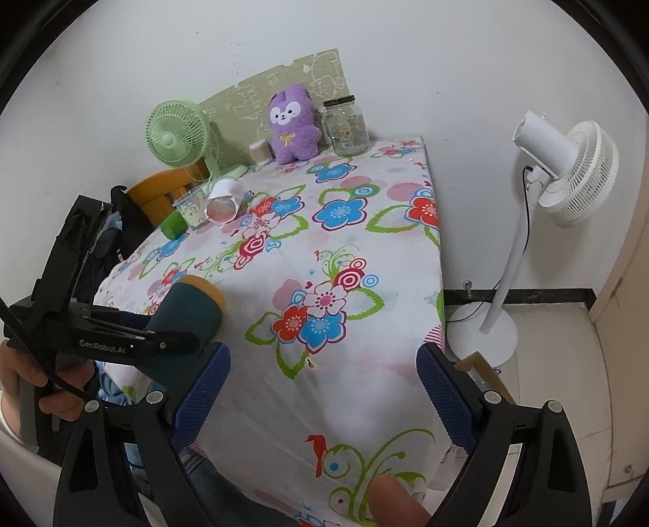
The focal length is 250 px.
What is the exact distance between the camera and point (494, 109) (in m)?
0.427

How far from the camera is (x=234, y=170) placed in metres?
0.695

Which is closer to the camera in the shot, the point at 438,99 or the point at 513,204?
the point at 438,99

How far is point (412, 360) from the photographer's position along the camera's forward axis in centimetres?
16.4

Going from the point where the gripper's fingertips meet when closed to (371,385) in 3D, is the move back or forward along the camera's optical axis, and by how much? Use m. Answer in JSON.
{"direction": "forward", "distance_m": 0.031}

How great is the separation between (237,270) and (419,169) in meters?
0.343

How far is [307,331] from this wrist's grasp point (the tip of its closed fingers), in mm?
83

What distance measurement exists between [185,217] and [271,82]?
0.463 meters

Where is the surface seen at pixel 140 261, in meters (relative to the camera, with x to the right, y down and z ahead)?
(-0.433, -0.036, 0.477)

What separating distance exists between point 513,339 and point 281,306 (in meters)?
0.959

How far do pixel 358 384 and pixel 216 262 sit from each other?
0.276 m

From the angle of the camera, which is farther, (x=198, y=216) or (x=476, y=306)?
(x=476, y=306)

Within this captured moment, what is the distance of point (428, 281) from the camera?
0.693 ft

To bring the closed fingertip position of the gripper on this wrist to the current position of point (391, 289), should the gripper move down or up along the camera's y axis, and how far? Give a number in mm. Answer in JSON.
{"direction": "up", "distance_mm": 25}

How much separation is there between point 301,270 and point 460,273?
2.573ft

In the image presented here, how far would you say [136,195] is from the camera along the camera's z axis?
0.948 m

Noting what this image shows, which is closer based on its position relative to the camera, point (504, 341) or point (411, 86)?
point (411, 86)

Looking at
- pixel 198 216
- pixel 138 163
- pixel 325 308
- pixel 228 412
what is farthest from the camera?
pixel 138 163

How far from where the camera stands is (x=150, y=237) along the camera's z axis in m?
0.577

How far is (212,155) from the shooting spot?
659mm

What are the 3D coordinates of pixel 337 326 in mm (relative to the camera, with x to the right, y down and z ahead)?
(12, 42, 205)

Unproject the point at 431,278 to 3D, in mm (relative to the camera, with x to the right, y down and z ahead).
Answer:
(99, 2, 213)

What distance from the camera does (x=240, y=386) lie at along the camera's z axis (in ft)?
0.612

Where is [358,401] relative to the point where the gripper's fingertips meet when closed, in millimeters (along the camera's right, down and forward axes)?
(23, 49, 25)

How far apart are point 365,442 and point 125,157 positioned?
4.517 feet

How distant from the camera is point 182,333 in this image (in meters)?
0.181

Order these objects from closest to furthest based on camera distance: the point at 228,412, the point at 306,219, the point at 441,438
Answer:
1. the point at 441,438
2. the point at 228,412
3. the point at 306,219
